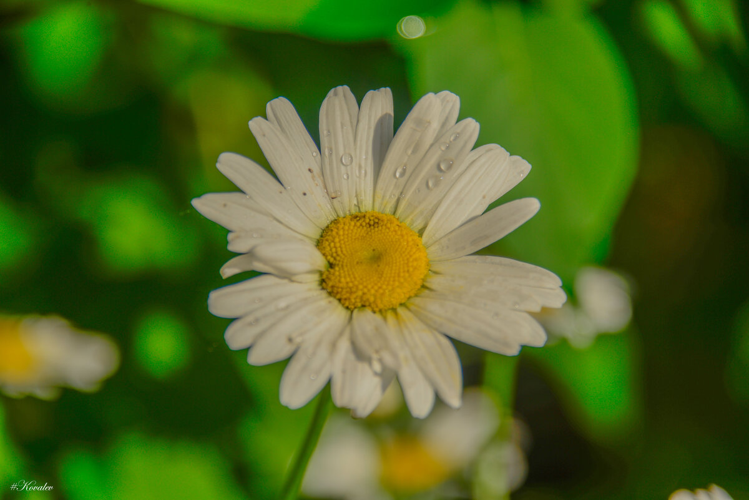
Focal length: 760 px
- What gripper opening do I need for the white petal seen at (480,324)? [centimeters]
- 0.5 cm
- the yellow pollen disc seen at (372,260) how wide
[centimeters]
- 1.5 cm
- How wide is the white daisy flower seen at (375,251) from the gripper's point of view? [centimeters]
- 5.0 cm
- How far does the white petal seen at (480,324) extend at its longest? [centimeters]
- 1.8 cm
